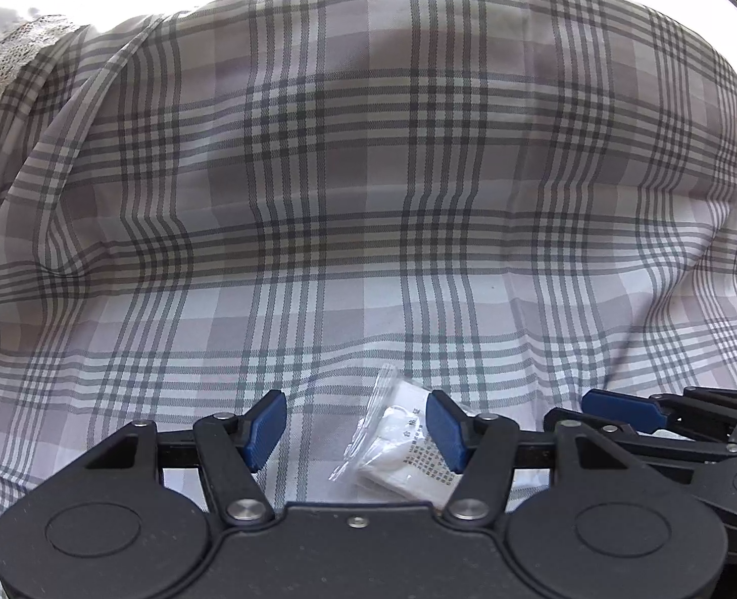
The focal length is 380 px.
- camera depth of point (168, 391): 0.201 metres
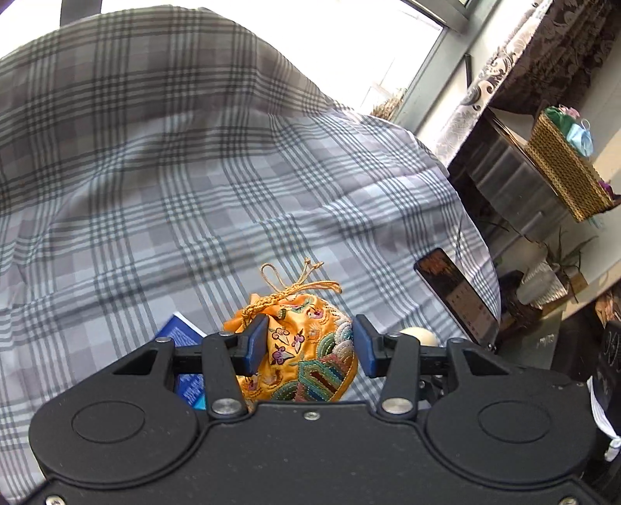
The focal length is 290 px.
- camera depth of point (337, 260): 0.360 metres
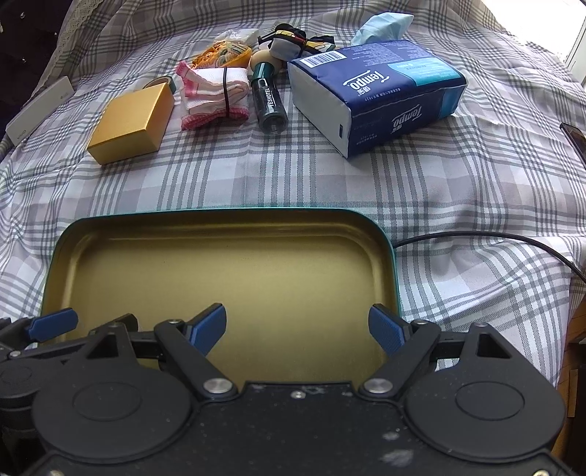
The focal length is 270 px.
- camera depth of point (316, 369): 0.181 metres
